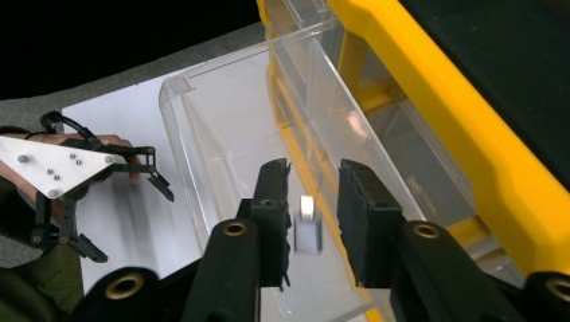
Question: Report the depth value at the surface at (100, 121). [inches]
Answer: 18.6 in

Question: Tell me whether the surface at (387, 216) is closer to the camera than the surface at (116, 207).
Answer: Yes

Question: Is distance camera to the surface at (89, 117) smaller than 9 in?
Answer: No

